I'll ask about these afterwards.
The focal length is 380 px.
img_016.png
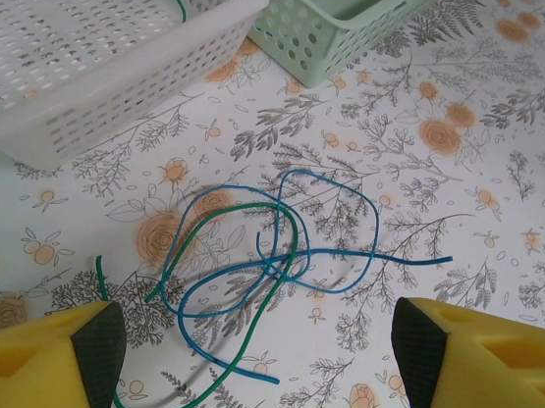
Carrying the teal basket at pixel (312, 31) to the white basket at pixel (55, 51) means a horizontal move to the left in the frame.
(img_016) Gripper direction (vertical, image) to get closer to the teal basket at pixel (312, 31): up.
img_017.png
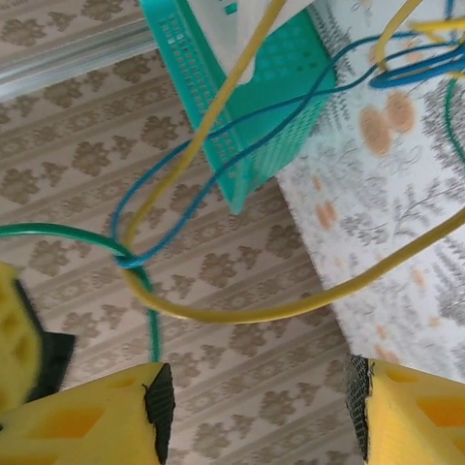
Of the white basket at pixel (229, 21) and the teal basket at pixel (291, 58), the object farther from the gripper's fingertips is the teal basket.
